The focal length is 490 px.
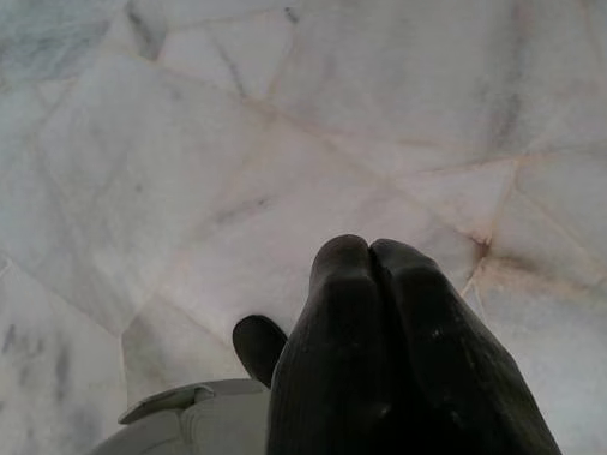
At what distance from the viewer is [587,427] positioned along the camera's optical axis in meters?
0.622

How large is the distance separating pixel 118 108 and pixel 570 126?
695mm

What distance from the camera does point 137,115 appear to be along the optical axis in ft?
2.543

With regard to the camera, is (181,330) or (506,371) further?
(181,330)

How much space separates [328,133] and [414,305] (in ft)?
2.240

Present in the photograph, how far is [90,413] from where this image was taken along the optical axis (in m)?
0.705

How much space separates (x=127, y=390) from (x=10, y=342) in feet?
0.656

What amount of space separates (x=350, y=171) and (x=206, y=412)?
0.479m

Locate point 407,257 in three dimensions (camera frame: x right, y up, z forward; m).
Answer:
(0.017, -0.005, 0.081)

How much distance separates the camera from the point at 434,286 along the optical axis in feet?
0.230

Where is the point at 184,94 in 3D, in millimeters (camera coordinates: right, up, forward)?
(-188, 211, 771)

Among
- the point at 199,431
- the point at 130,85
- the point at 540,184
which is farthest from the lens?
the point at 130,85

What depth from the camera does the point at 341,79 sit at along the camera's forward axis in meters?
0.745

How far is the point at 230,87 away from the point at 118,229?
281 millimetres

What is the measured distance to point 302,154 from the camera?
2.398 ft

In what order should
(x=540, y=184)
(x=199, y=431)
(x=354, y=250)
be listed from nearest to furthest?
1. (x=354, y=250)
2. (x=199, y=431)
3. (x=540, y=184)

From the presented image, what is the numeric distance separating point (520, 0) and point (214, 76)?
1.622 ft

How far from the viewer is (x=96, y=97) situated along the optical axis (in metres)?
0.791

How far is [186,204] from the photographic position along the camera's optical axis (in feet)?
2.422

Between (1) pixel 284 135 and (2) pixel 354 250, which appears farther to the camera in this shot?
(1) pixel 284 135

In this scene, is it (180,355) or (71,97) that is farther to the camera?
(71,97)

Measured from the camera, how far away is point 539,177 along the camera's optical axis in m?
0.682

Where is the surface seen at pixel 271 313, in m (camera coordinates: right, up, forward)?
(-0.044, -0.124, 0.695)
